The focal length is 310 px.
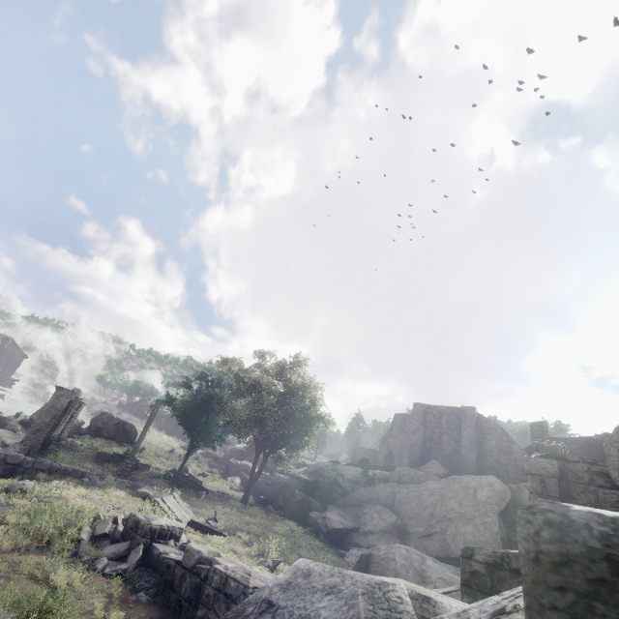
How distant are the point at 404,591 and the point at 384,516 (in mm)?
27172

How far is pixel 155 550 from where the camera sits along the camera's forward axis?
8828 mm

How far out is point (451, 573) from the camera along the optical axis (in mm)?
17047

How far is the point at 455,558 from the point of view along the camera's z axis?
1944 centimetres

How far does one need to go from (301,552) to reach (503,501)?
46.8ft

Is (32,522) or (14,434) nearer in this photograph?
(32,522)

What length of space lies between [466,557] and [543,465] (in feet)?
16.7

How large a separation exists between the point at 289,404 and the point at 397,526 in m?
12.0

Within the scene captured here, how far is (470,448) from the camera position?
91.8ft

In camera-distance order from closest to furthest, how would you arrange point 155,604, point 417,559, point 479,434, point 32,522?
point 155,604 < point 32,522 < point 417,559 < point 479,434

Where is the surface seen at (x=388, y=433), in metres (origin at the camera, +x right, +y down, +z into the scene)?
(12.53, 19.75, 49.19)

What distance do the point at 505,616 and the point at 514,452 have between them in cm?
3206

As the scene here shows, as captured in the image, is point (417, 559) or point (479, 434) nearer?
point (417, 559)

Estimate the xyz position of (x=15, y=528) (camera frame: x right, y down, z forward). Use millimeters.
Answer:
(-7765, 5795, 8188)

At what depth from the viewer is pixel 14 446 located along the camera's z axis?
2316cm

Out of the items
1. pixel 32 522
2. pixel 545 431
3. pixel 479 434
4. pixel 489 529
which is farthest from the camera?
pixel 479 434

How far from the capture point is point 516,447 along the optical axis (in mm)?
26531

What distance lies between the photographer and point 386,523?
23.1 meters

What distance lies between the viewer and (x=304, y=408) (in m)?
28.0

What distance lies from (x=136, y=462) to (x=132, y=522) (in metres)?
15.6

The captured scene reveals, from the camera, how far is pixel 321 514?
1031 inches

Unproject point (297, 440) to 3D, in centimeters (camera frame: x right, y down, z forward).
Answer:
(-110, 1197, 2827)

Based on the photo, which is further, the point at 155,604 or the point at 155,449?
the point at 155,449
